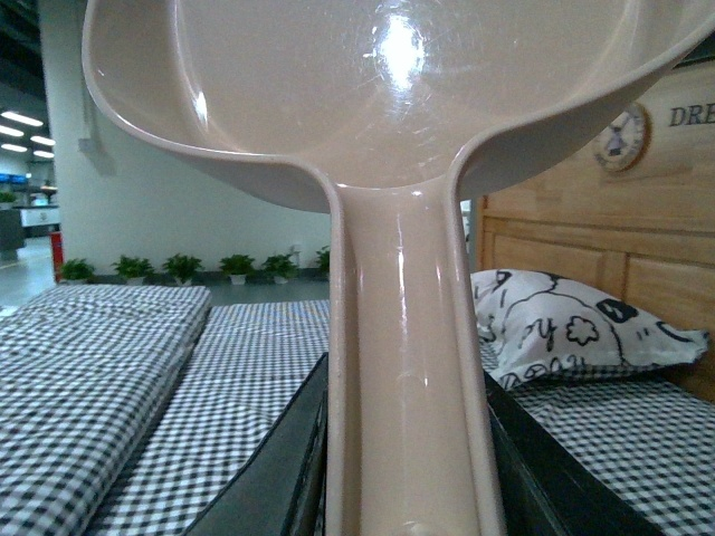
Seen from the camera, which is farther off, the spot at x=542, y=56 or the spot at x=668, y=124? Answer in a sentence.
Comparing how far the spot at x=542, y=56 and the spot at x=668, y=124 are from the camera, the farther is the spot at x=668, y=124.

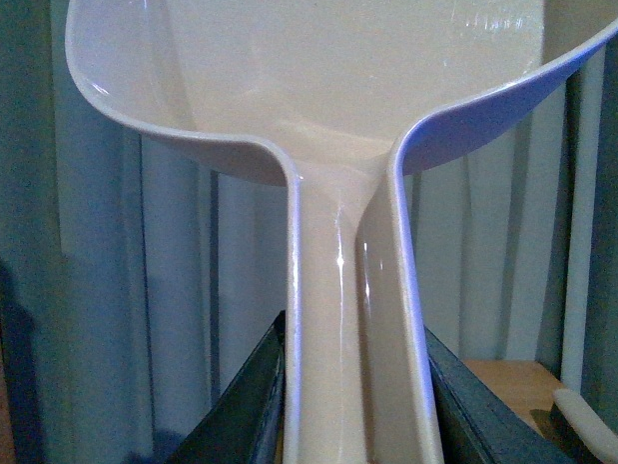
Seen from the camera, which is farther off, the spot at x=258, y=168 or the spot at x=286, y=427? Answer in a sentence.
Comparing how far the spot at x=258, y=168 and the spot at x=286, y=427 are from the camera, the farther is the spot at x=258, y=168.

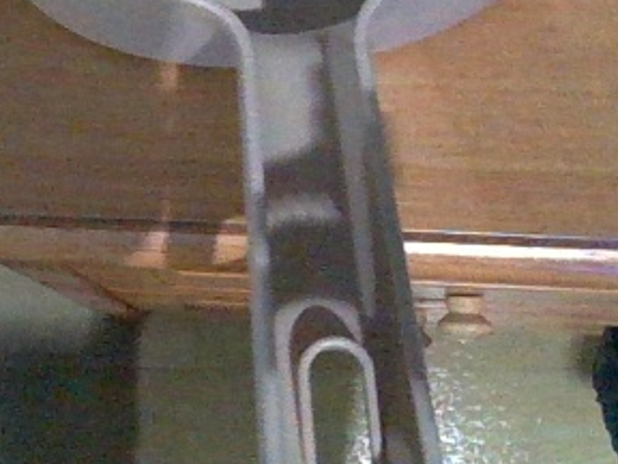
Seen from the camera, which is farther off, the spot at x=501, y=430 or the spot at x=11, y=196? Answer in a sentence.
Comparing how far the spot at x=501, y=430 and the spot at x=11, y=196 are from the camera, the farther is the spot at x=501, y=430.

